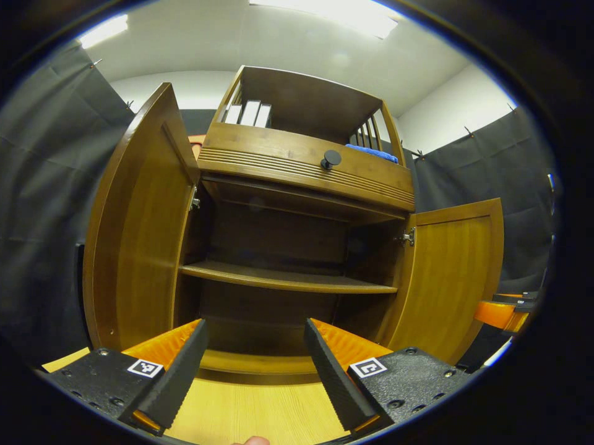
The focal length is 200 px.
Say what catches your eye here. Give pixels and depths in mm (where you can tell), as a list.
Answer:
- black knob (330, 159): 384 mm
- brown wooden shoe cabinet (296, 247): 731 mm
- bare shelf (284, 278)
- blue cloth (370, 151): 502 mm

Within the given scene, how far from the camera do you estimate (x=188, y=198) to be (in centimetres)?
32.3

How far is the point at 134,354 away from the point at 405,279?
0.524 m

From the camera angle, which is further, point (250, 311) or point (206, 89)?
point (206, 89)

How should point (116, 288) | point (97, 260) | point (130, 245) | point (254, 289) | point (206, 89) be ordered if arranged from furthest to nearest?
point (206, 89)
point (254, 289)
point (130, 245)
point (116, 288)
point (97, 260)

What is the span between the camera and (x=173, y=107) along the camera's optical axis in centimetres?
14.4

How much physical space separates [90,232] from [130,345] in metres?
0.149

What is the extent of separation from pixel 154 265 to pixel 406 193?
0.568 m

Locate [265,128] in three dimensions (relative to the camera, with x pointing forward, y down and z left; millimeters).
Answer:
(403, -244, 63)

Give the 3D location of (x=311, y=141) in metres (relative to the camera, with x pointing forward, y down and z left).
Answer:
(0.427, -0.214, -0.041)

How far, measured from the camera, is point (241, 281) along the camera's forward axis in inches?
14.29

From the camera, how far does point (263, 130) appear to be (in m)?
0.402

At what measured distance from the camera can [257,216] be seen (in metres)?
0.697

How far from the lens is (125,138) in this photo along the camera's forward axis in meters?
0.092

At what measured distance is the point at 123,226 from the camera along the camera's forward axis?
0.375 ft

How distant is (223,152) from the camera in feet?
1.180

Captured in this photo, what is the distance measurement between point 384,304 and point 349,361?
49.2 centimetres

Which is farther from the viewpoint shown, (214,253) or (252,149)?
(214,253)
